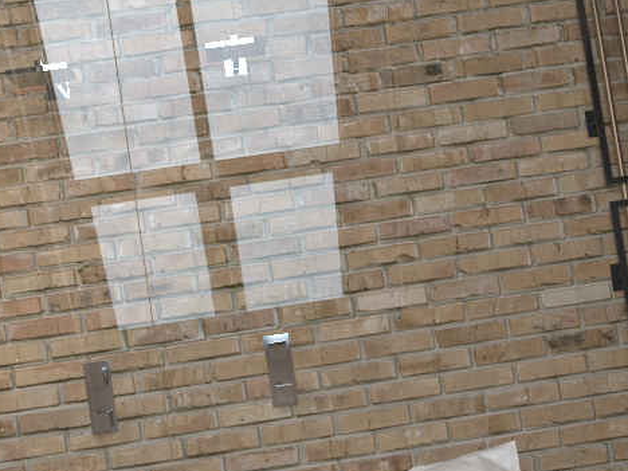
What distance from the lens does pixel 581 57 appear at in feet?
10.4

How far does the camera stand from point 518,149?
3.15 m

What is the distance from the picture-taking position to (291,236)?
3.10 m

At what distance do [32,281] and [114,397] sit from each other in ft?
1.20

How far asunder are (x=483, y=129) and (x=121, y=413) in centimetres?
120

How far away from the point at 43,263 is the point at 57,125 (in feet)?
1.18

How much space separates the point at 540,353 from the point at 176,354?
0.95 m

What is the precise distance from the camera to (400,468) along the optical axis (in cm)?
306

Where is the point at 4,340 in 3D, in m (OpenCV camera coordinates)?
(-0.79, 0.27, 3.03)

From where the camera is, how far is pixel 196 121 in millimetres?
3110

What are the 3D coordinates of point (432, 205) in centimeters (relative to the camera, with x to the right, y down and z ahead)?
(31, -8, 312)

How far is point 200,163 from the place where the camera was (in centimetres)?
310

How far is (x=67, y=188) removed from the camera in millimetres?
3077

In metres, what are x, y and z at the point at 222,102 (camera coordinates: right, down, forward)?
(-0.24, -0.35, 3.12)

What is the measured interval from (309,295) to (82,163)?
681 mm

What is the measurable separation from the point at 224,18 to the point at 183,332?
83cm

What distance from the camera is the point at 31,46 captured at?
3105 millimetres

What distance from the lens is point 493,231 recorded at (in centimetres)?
312
